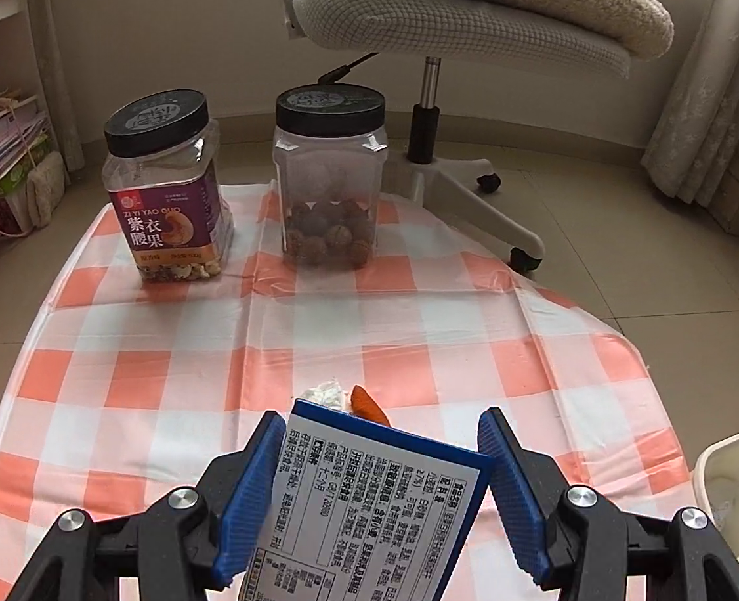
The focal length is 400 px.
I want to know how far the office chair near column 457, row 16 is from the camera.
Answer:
33.2 centimetres.
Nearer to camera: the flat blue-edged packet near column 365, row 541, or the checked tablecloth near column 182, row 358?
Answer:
The flat blue-edged packet.
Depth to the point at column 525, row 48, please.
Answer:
36.3 centimetres.
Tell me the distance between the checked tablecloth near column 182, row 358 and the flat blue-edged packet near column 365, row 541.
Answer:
26.9 centimetres.
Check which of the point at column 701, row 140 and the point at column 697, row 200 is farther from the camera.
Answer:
The point at column 697, row 200.
